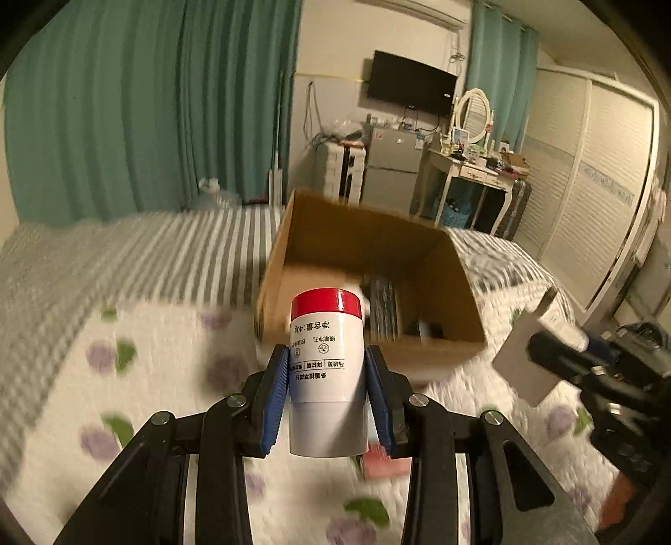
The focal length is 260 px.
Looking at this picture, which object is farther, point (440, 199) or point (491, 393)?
point (440, 199)

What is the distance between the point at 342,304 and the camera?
118 millimetres

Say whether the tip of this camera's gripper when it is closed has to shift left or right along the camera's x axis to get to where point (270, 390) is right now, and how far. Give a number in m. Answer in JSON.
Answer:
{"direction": "left", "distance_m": 0.019}

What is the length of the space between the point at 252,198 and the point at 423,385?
2147 mm

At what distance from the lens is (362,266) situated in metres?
0.388

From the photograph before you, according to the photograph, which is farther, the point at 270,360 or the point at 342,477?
the point at 342,477

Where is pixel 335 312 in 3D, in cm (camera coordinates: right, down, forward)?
(0.5, 1.1, 11.5)

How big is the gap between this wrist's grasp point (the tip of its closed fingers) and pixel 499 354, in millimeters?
112

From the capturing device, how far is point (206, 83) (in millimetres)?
1365

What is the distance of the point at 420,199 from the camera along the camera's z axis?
206.5 cm

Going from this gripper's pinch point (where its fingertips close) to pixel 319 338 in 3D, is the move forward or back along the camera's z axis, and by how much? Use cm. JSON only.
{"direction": "back", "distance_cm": 2.1}

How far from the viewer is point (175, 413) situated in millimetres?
203

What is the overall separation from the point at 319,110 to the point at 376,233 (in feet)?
5.953

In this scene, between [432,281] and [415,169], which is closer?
[432,281]

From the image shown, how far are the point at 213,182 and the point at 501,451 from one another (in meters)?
1.622

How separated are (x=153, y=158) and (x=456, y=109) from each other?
2306 millimetres

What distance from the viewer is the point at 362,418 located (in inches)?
4.08

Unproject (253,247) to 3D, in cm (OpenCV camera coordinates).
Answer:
(-11.0, -6.0, 38.4)

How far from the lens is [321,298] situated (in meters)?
0.118

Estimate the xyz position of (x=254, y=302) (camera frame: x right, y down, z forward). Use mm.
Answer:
(-90, 20, 320)

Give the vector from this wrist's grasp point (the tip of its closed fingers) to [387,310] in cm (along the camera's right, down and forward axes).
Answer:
(8.3, -0.3, 20.4)

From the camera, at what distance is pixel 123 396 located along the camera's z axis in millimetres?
186

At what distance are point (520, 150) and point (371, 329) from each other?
2.740 metres

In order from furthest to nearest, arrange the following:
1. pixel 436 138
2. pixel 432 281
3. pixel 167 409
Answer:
1. pixel 436 138
2. pixel 432 281
3. pixel 167 409

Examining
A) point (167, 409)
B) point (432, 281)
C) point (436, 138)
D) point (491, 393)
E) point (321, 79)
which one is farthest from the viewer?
point (436, 138)

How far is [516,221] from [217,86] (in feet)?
9.212

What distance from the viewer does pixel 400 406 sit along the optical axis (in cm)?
7.9
